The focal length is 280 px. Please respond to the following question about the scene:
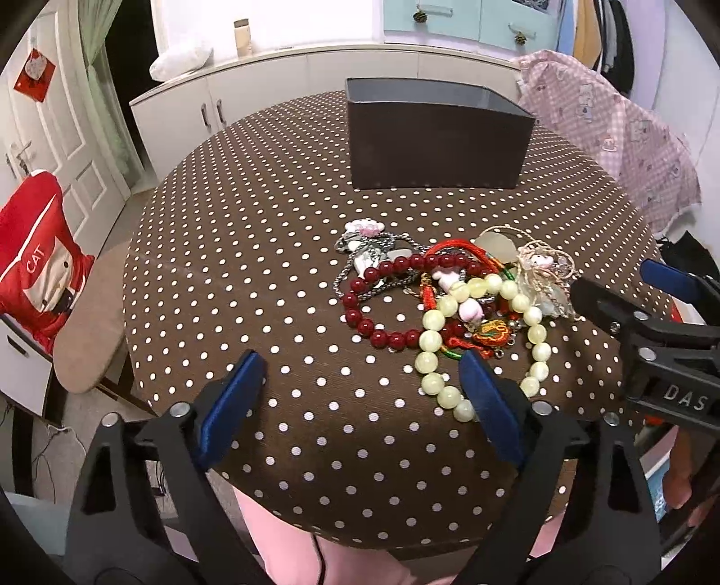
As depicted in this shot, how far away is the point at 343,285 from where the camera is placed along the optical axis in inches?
5.62

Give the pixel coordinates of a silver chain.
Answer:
[360, 266]

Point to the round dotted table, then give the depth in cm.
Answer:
(252, 234), 17.0 cm

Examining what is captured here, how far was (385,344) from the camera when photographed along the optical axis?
12.2cm

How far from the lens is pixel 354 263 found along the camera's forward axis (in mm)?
146

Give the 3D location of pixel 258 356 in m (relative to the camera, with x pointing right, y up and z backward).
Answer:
(-0.043, -0.033, -0.108)

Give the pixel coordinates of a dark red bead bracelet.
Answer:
(383, 288)

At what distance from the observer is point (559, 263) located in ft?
0.48

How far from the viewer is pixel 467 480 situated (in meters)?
0.08

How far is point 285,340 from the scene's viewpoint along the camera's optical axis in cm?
12.3

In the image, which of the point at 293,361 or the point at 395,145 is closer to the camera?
the point at 293,361

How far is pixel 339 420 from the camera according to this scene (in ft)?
0.33

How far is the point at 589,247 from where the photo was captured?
16.1 centimetres

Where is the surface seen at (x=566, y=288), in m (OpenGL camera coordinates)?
(0.119, -0.006, -0.129)

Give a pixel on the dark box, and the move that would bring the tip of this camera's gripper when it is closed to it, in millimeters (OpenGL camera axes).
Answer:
(437, 144), offset (53, 128, -42)

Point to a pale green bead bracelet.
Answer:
(447,303)

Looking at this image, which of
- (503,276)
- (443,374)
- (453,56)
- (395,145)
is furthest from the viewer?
(453,56)

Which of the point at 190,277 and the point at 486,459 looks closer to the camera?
the point at 486,459

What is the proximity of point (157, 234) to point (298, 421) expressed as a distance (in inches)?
7.22

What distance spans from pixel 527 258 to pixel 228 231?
18.8 centimetres

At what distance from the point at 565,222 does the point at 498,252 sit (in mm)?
96

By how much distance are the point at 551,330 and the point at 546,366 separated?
0.091 feet
